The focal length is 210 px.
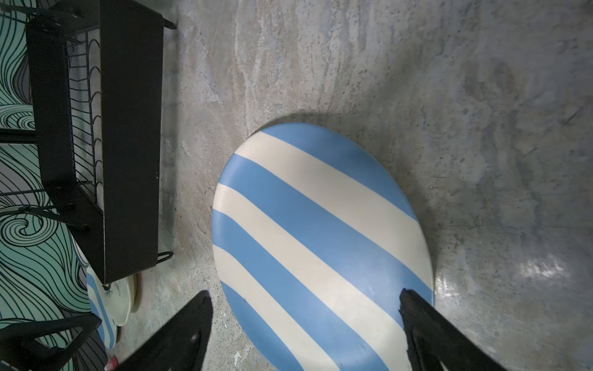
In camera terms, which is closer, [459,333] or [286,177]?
[459,333]

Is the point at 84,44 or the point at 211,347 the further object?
the point at 84,44

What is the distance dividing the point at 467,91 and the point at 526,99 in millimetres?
23

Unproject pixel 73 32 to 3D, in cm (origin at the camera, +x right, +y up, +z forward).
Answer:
(-40.4, 24.4, 36.3)

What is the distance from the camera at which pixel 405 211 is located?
0.122m

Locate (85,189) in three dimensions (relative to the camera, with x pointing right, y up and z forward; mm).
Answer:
(-465, -13, 440)

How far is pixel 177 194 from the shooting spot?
0.273 m

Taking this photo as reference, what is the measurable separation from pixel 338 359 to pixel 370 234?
100mm

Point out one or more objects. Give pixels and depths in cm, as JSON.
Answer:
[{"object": "blue-white striped plate", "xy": [320, 231], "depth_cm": 15.7}]

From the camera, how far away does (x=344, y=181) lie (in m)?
0.142

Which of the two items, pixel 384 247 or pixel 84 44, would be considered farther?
pixel 84 44

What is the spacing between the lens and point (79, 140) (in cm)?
44.8

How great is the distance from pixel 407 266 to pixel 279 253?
0.102m

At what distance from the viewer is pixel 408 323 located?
3.79 inches

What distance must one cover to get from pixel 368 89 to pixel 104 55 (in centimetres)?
22.9

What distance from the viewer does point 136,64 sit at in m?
0.202

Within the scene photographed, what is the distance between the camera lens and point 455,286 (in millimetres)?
118

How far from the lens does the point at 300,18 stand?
0.503ft
